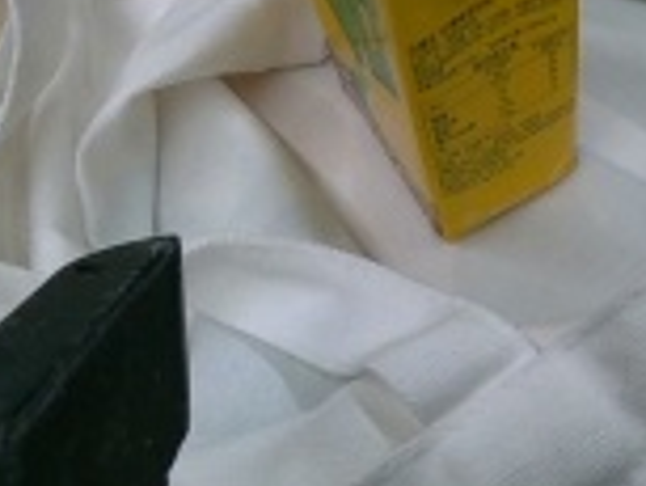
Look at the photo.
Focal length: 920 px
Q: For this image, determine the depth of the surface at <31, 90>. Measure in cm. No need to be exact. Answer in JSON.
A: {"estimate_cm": 22}
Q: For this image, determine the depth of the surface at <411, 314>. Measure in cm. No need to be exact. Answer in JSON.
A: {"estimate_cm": 17}
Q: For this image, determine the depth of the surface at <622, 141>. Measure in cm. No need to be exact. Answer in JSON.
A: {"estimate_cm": 24}
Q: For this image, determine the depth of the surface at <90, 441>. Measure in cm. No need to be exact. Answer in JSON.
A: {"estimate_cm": 8}
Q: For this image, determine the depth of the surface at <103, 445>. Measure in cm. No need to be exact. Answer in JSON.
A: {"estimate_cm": 8}
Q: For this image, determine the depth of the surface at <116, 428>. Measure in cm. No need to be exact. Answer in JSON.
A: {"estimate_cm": 8}
